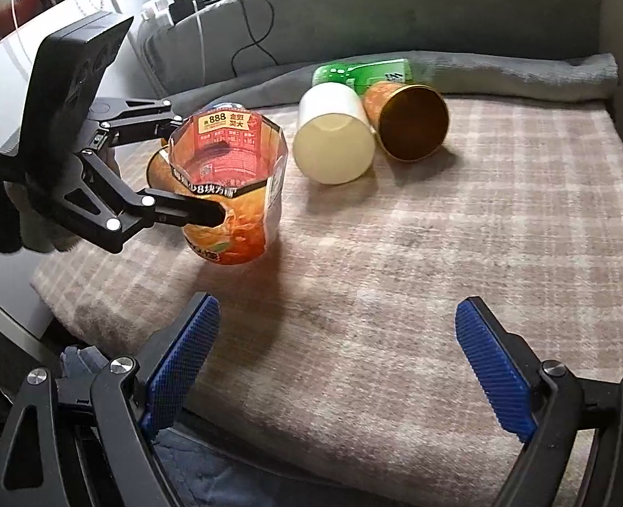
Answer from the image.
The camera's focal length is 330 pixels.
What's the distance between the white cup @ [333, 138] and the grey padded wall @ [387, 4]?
Around 24.3cm.
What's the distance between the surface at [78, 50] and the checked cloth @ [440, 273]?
Around 25.0cm.
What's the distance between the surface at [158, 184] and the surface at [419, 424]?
Around 33.5cm.
